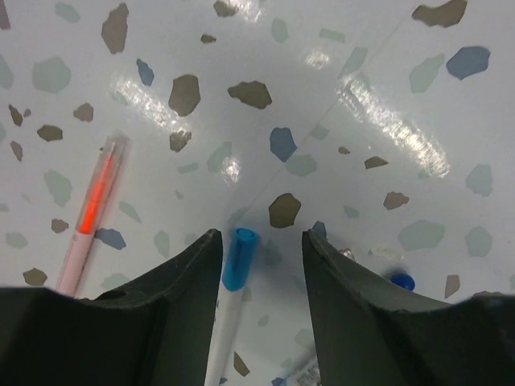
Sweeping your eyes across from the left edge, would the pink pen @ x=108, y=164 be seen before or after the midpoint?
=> Before.
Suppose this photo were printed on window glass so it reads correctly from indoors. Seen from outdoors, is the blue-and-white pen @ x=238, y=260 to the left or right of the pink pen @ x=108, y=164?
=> Left.
